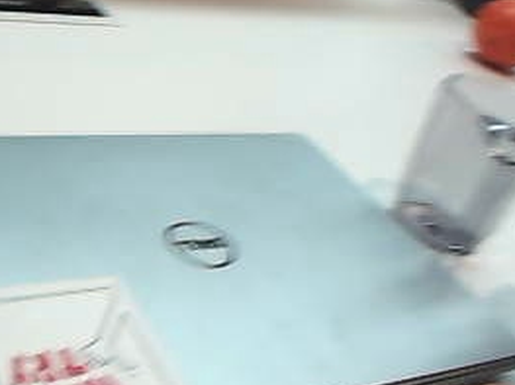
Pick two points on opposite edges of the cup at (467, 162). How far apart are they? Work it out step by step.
True size: about 7.0 cm
Edge pixels: (421, 131), (513, 193)
Size in pixels = sqrt((513 - 421)^2 + (193 - 131)^2) = 111 px
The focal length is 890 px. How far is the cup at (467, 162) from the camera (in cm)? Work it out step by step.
Depth = focal length * true size / size in pixels = 890 * 7.0 / 111 = 56.1 cm
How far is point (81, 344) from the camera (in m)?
0.397
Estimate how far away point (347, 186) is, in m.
0.602
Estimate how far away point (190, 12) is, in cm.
86.6
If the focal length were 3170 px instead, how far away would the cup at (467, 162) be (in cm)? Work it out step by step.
Depth = focal length * true size / size in pixels = 3170 * 7.0 / 111 = 199.9 cm
